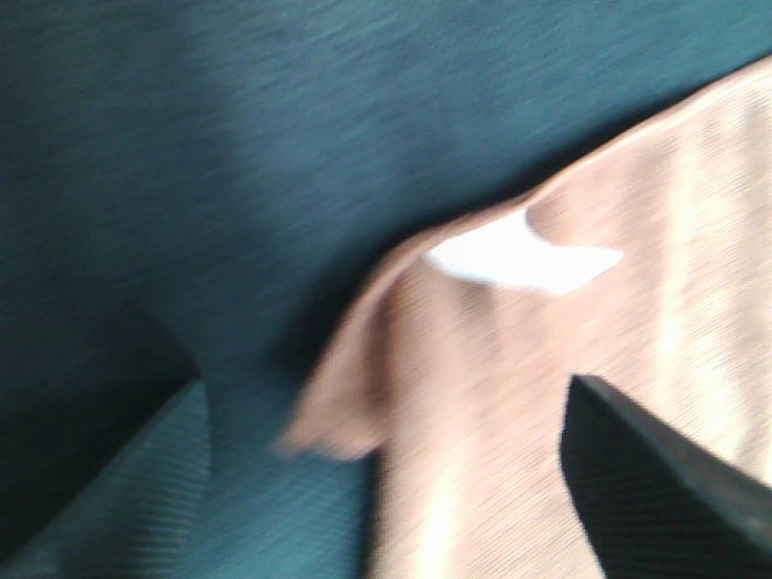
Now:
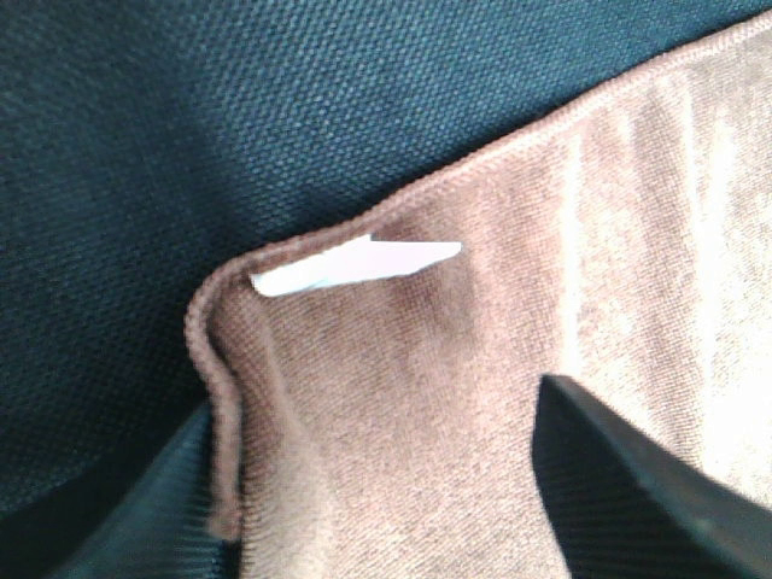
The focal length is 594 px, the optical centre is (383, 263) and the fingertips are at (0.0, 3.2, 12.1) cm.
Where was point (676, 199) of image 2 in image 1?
[767, 193]
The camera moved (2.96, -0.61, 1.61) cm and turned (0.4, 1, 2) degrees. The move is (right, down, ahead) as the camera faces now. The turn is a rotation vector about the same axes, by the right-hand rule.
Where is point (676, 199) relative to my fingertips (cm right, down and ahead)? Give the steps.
In image 1: (767, 193)
Lens distortion: small
Without the rotation = (767, 193) rotated by (-0.4, -1, -2) degrees = (750, 185)
Disparity in x = 750 - 676 = 74 px
Pixels from centre = 750 - 383 = 367 px
Depth = (focal length * move right - pixels from centre * move ahead) / disparity = (594 * 2.96 - 367 * 1.61) / 74 = (1758.24 - 590.87) / 74 = 1167.37 / 74 = 15.8 cm
Right of the camera = (x - centre x) * depth / focal length = (676 - 383) * 15.8 / 594 = 7.8 cm
Down from the camera = (y - centre y) * depth / focal length = (199 - 263) * 15.8 / 594 = -1.7 cm
From the fingertips = (right, down, depth) - fingertips = (7.8, -1.7, 15.8) - (0.0, 3.2, 12.1) = (7.8, -4.9, 3.7) cm
Would the fingertips close on that exact spot? no
